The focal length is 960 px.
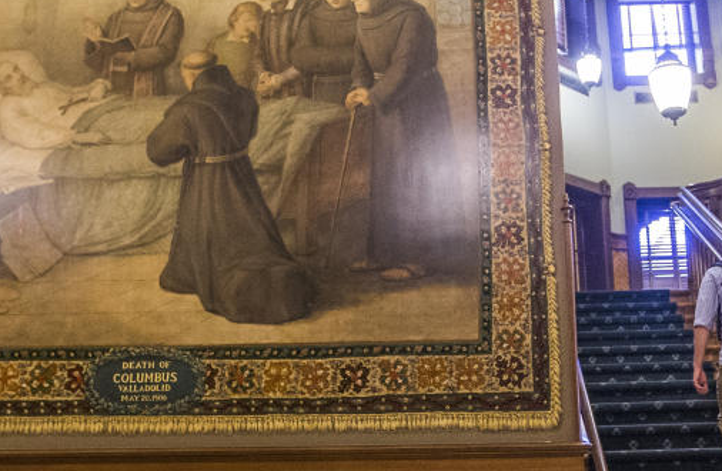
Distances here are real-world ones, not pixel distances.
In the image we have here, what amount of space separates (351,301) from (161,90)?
145cm

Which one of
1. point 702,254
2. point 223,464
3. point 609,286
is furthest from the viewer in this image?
point 609,286

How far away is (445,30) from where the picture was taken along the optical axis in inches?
186

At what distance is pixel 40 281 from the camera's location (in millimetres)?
4562

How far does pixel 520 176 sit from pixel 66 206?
2.19 metres

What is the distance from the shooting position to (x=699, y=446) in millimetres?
5796

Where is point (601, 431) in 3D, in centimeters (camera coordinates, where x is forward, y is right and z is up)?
(580, 144, -117)

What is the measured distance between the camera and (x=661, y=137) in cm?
1204

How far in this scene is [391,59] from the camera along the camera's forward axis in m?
4.70

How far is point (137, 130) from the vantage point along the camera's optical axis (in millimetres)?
4738

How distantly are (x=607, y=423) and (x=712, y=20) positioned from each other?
794 cm

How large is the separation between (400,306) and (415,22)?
1420 millimetres

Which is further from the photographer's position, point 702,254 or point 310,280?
point 702,254

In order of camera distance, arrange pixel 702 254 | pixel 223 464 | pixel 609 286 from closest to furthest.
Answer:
pixel 223 464 < pixel 702 254 < pixel 609 286

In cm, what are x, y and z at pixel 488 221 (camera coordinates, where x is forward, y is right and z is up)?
(448, 59, 6)

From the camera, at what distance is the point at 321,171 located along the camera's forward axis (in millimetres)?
4593

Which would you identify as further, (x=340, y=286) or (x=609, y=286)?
(x=609, y=286)

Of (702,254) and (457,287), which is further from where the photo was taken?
(702,254)

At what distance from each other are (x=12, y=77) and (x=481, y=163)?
2.42 meters

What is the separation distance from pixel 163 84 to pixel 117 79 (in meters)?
0.24

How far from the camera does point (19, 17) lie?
498cm

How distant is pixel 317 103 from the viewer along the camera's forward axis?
4682 mm

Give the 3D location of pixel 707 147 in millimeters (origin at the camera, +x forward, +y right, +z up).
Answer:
(11888, 4264, 1085)
